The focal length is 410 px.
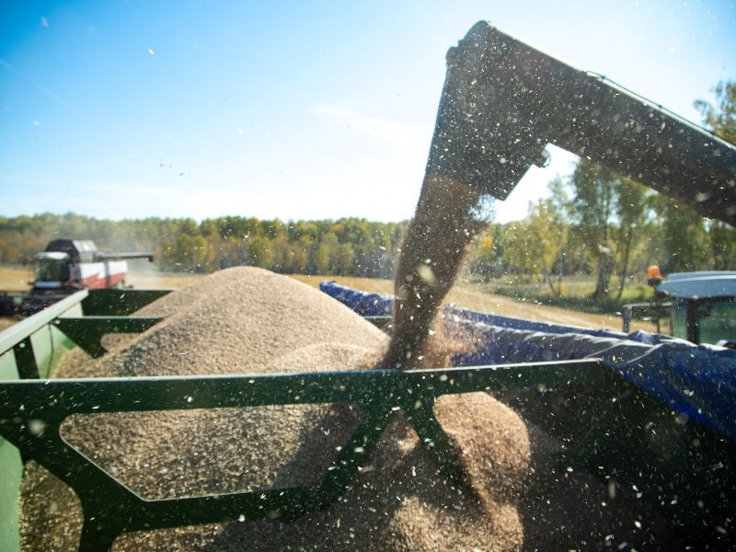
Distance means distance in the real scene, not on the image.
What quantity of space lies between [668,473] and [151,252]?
550 inches

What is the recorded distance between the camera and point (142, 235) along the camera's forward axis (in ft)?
38.1

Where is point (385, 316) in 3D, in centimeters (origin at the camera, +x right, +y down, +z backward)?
(15, 37, -376)

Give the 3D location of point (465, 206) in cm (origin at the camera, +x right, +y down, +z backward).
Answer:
(42, -30, -180)

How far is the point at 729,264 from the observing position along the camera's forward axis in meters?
17.8

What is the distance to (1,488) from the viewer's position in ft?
5.11

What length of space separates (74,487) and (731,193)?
2.86 m

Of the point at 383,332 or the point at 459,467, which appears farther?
the point at 383,332

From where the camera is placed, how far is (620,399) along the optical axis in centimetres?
190

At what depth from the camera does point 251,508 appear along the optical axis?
150 cm

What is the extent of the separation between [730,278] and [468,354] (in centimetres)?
203

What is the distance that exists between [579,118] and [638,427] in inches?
55.5

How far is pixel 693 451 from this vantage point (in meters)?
1.77

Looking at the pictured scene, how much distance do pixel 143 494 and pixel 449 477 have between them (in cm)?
124

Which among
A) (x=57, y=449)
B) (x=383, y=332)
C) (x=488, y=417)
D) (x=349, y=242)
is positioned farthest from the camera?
(x=349, y=242)

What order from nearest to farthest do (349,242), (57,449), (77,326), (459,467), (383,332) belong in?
(57,449)
(459,467)
(77,326)
(383,332)
(349,242)

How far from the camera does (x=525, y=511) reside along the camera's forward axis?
1782 mm

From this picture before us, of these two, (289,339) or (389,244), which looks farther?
(289,339)

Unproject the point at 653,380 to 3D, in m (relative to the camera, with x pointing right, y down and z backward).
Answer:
(1.19, 0.44, -1.76)

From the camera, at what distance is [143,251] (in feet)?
42.7

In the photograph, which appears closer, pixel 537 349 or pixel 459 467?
pixel 459 467

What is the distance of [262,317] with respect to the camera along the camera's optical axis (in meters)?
3.17

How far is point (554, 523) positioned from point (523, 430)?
0.45 m
